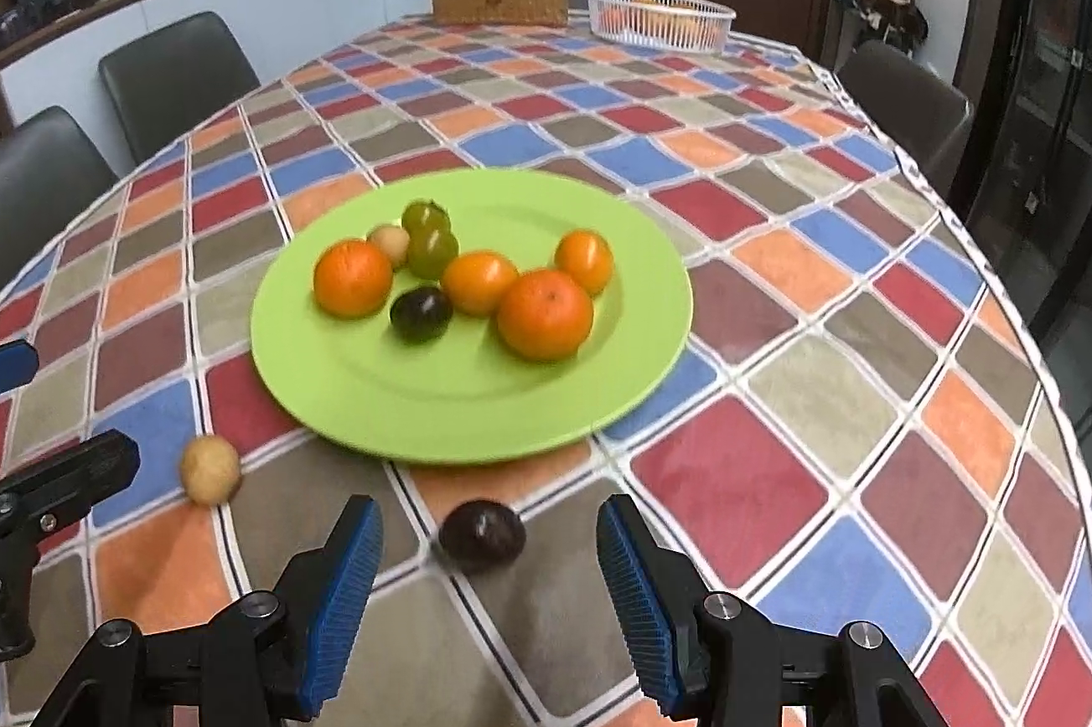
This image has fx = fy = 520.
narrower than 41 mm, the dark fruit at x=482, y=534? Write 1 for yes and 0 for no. 1
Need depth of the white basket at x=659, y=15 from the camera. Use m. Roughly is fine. 0.64 m
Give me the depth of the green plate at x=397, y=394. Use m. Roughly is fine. 0.21 m
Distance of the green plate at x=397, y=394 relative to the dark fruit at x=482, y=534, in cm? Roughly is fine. 8 cm
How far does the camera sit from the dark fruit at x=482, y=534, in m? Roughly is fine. 0.16 m
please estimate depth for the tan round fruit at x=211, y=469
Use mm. 179 mm
